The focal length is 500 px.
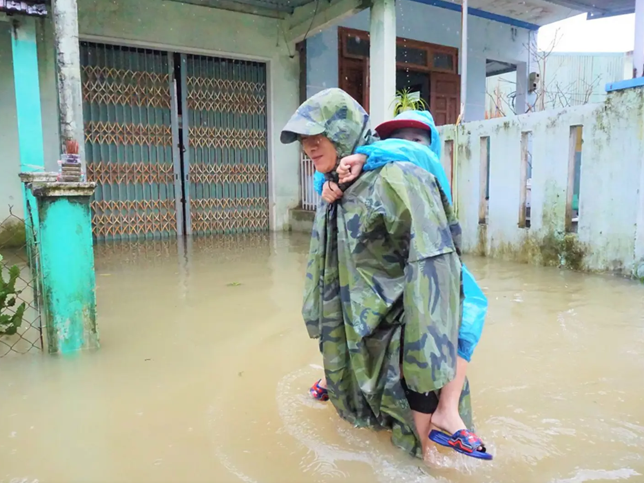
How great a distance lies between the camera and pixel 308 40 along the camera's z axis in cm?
816

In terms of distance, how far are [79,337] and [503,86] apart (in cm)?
1455

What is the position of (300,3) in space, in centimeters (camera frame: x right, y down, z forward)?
(-34, -372, 782)

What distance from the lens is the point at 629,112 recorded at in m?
4.21

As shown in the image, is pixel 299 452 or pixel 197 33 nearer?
pixel 299 452

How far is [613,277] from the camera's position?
4.45m

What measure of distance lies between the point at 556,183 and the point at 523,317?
6.51 feet

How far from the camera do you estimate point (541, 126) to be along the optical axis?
4952 millimetres

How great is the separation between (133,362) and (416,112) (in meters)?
1.93

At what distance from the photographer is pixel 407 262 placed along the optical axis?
1573 millimetres

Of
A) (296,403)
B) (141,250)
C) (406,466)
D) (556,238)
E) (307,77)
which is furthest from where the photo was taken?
(307,77)

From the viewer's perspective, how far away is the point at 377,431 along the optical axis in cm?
191

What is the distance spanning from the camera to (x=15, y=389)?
7.63ft

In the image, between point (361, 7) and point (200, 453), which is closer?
point (200, 453)

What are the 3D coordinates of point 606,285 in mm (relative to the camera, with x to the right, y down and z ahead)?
(2387, 366, 4229)

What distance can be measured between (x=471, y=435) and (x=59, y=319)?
2.18 meters

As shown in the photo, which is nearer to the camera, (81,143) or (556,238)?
(81,143)

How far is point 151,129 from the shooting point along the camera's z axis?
298 inches

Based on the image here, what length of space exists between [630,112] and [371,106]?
3.16m

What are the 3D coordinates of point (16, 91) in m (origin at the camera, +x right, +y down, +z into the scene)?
(-2.59, -1.27, 4.21)

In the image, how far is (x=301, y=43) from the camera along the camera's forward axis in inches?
325

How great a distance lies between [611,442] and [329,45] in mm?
7644

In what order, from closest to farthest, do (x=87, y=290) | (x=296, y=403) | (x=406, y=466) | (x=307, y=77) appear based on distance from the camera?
(x=406, y=466)
(x=296, y=403)
(x=87, y=290)
(x=307, y=77)
